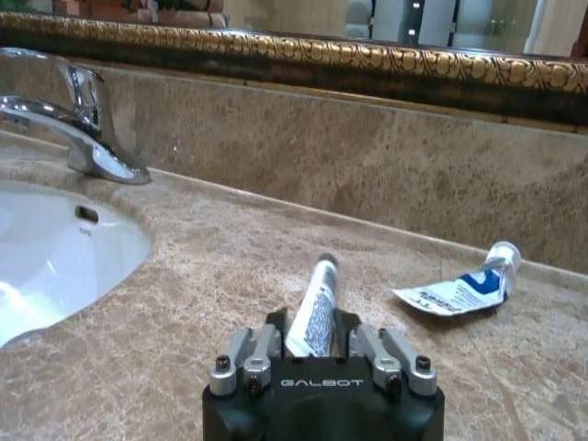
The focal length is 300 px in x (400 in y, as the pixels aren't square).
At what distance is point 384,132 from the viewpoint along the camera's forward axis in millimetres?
404

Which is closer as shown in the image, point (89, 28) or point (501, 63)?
point (501, 63)

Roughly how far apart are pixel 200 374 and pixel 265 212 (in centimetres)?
25.5

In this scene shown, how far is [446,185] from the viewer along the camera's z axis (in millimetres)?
394

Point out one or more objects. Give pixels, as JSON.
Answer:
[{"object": "small white tube", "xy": [314, 308]}]

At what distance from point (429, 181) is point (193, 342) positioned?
334 mm

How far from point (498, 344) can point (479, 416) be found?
0.258ft

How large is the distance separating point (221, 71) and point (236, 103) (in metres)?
0.04

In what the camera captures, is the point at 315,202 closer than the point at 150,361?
No

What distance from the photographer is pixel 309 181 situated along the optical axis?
0.45 m

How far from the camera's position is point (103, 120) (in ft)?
1.47

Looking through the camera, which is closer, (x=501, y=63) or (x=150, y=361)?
(x=150, y=361)

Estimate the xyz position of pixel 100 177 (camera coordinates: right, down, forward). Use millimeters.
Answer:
(-307, -58, 466)

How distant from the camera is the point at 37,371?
16.9 centimetres

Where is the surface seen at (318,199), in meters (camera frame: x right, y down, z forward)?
(0.033, -0.030, 0.451)

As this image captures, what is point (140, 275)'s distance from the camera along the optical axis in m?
0.26

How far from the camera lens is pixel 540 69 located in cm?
32.9

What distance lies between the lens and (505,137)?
36.3 cm
